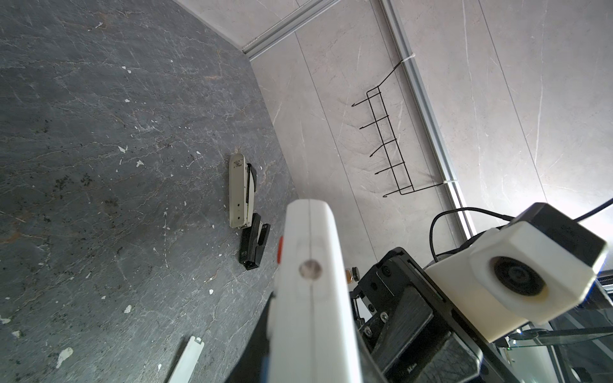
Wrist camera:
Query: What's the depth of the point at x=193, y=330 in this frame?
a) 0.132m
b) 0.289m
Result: b)
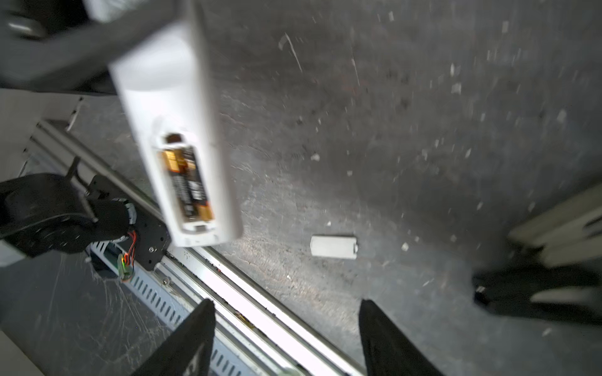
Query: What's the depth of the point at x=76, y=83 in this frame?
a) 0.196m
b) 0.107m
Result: b)
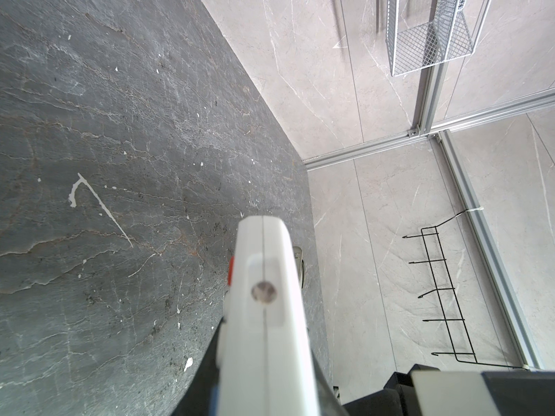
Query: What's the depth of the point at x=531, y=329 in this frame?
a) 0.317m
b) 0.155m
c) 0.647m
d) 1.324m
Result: c)
